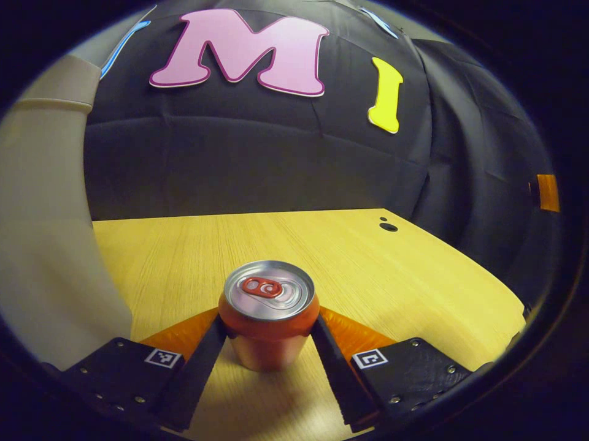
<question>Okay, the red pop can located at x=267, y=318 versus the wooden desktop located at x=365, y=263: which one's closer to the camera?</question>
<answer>Checking the red pop can located at x=267, y=318 against the wooden desktop located at x=365, y=263, the one with less depth is the red pop can.</answer>
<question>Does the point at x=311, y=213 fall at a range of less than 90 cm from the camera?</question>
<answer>Yes</answer>
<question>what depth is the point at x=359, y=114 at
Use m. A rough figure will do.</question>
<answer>The distance from the camera to the point at x=359, y=114 is 0.42 m.</answer>
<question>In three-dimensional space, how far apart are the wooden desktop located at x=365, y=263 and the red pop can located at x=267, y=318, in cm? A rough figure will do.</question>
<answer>A straight line from the wooden desktop located at x=365, y=263 to the red pop can located at x=267, y=318 would be 29 cm long.</answer>
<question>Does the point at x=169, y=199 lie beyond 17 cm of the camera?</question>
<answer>Yes</answer>
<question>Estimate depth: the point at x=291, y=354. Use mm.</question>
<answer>The point at x=291, y=354 is at a depth of 114 mm.</answer>
